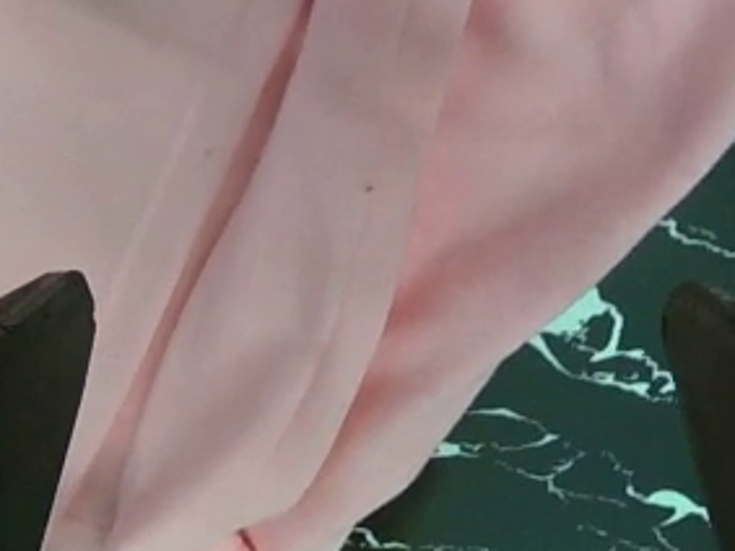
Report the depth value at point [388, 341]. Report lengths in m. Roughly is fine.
0.22 meters
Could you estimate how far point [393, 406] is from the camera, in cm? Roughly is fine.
23 centimeters
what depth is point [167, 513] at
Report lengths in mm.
259 millimeters
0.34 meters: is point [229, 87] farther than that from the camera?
no
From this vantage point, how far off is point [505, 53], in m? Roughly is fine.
0.17 meters
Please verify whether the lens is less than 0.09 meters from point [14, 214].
no
